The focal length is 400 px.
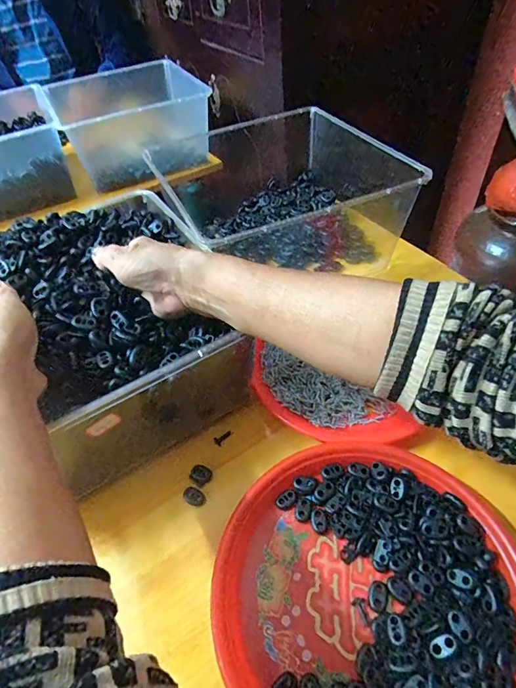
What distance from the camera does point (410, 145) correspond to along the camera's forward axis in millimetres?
1137

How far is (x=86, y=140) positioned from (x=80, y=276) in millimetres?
711

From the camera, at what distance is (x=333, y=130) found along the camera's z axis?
677 millimetres

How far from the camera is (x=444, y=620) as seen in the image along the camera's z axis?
0.296m

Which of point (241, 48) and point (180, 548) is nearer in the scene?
point (180, 548)

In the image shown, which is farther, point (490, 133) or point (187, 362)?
point (490, 133)

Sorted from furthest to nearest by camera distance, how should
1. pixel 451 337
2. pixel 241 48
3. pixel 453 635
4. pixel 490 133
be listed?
pixel 490 133
pixel 241 48
pixel 453 635
pixel 451 337

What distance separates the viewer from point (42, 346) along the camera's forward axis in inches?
13.50

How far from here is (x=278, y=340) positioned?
0.997 feet

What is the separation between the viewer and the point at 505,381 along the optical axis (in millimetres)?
206

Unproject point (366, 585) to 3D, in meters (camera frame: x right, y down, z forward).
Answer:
(0.089, 0.198, 0.329)

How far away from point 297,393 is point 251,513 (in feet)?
0.446

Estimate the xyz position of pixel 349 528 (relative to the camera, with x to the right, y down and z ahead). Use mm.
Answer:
(80, 162, 353)

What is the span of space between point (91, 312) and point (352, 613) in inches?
12.91

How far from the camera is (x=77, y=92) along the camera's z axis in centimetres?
102.8

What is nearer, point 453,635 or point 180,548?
point 453,635

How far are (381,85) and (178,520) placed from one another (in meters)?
1.135

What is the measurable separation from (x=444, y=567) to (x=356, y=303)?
227 millimetres

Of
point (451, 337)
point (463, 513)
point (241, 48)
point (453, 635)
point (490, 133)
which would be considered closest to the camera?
point (451, 337)

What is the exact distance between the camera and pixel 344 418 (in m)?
0.429

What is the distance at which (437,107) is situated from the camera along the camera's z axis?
1.024 meters

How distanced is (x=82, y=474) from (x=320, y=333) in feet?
0.916

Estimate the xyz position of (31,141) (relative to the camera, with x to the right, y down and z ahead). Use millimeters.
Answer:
(-408, -364, 722)
